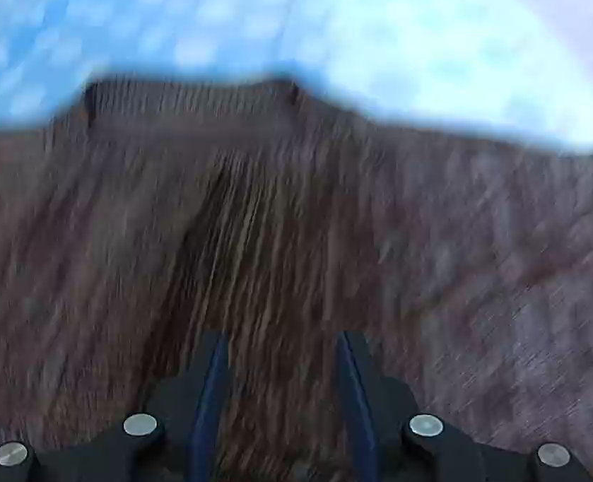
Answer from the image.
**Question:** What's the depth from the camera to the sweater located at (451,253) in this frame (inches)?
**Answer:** 6.7 inches.

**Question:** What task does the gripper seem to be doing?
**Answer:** Handling or folding a garment

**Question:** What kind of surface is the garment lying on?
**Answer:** A light blue patterned cloth

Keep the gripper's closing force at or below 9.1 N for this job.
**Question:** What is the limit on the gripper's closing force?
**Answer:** The closing force limit is 9.1 N.

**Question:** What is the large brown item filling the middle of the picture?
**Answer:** It is a brown knitted garment that looks like a sweater.

